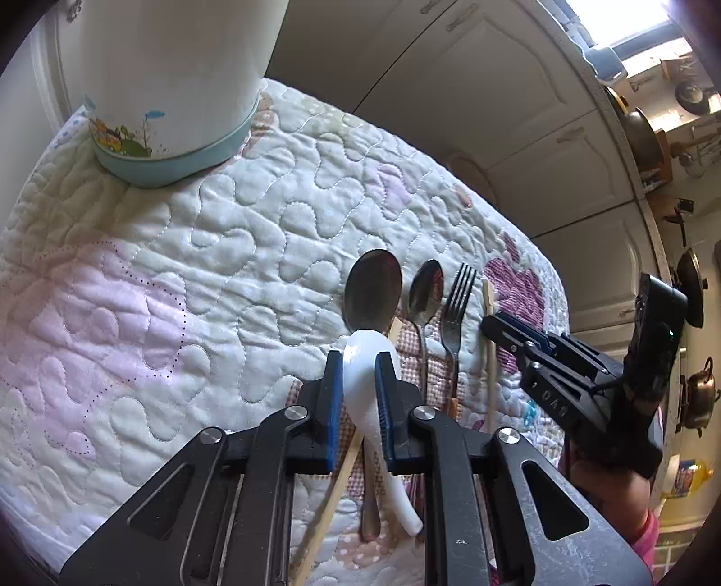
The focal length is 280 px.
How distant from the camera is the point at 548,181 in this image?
28.91 inches

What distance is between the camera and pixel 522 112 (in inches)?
21.23

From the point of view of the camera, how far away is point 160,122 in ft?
0.249

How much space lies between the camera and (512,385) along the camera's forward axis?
219 millimetres

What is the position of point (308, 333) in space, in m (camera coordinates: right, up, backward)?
(-0.024, -0.019, -0.138)

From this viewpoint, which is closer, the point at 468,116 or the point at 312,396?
the point at 312,396

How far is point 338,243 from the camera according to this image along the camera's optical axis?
0.511 ft

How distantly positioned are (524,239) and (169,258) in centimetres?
33.3

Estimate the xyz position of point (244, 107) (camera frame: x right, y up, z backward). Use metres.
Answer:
(-0.056, 0.094, -0.108)

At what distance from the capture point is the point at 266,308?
131 millimetres

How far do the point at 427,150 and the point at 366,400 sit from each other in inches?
34.01

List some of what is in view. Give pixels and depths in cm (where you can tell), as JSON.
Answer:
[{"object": "large metal spoon", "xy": [373, 288], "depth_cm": 15.0}, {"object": "smaller metal spoon", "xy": [426, 288], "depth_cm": 17.0}, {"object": "fork", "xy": [455, 302], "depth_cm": 19.4}, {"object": "white utensil cup", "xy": [166, 81]}, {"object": "white ceramic spoon", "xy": [367, 360], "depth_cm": 13.1}, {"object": "quilted cloth", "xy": [157, 280], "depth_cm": 10.6}]

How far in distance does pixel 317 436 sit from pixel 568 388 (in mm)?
145

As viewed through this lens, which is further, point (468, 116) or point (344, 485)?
point (468, 116)

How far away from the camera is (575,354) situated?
164 millimetres

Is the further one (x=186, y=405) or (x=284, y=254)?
(x=284, y=254)

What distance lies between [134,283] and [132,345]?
29mm

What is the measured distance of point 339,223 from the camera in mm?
159
